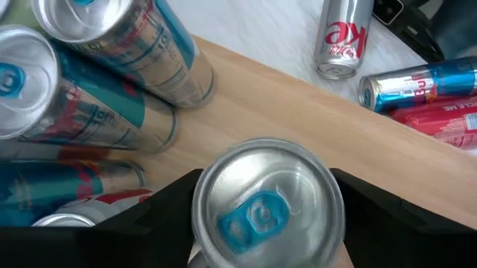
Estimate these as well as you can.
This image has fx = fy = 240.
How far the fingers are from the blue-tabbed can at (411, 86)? Approx. 287 millimetres.
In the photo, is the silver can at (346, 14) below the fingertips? No.
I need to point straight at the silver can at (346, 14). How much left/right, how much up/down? 125 millimetres to the right; 98 millimetres up.
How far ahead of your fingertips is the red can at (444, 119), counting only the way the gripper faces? Approx. 168 millimetres.
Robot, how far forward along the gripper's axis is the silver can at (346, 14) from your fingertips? Approx. 245 millimetres.
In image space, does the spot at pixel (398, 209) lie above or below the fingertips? Below.
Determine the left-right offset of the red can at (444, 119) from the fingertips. 223 millimetres to the right.
